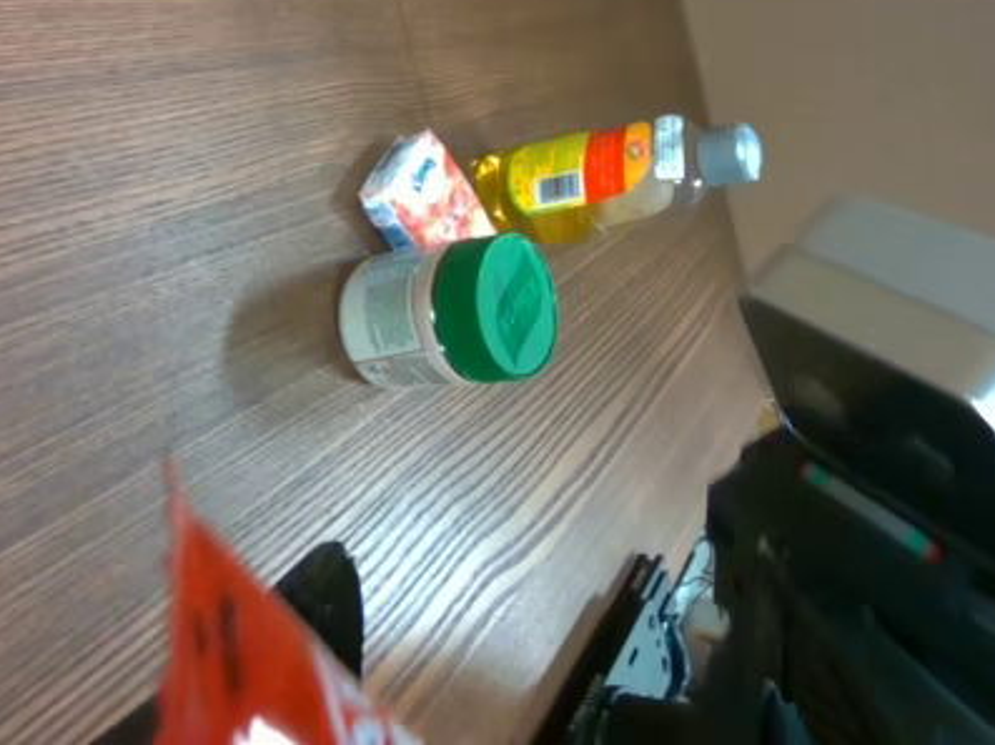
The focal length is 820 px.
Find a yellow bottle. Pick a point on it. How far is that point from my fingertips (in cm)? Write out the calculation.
Where the fingertips would meet: pixel (547, 584), depth ≈ 9.5 cm
Yellow bottle: pixel (585, 181), depth ≈ 44.7 cm
Forward = object depth - fingertip depth = 44.7 - 9.5 = 35.2 cm
Right of the fingertips ≈ 1.7 cm
Down from the fingertips ≈ -9.6 cm
Straight-line distance = √(forward² + right² + down²) = √(35.2² + 1.7² + (-9.6)²) = 36.5 cm
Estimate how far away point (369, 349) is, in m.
0.367
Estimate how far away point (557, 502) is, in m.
0.523
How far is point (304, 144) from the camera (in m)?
0.374
